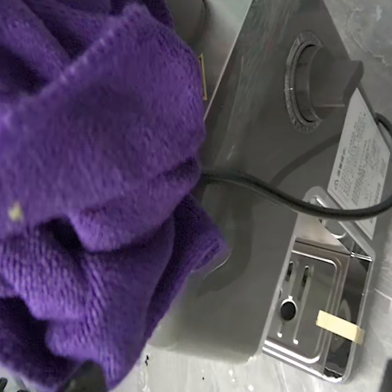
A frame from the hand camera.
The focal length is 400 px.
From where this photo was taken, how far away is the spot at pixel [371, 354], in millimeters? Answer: approx. 361 mm
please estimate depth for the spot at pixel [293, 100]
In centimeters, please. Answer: approx. 20.7 cm
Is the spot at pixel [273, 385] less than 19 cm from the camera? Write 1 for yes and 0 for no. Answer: 0
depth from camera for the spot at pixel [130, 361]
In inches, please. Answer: approx. 5.0 in
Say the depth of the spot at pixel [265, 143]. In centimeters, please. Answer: approx. 20.0 cm
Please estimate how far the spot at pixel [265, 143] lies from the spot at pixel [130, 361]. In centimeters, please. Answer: approx. 11.6 cm
